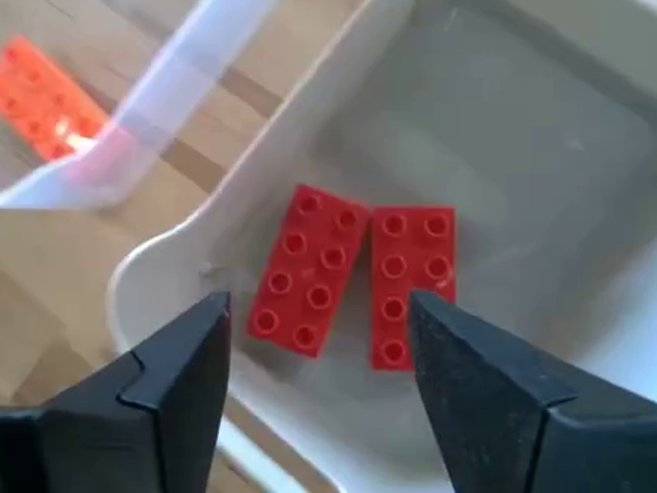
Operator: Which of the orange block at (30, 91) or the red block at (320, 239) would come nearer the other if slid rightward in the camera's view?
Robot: The orange block.
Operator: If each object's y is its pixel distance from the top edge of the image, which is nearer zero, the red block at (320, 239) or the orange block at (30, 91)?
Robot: The orange block.
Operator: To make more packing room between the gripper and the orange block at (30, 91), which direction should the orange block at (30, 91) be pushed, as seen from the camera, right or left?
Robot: Left.
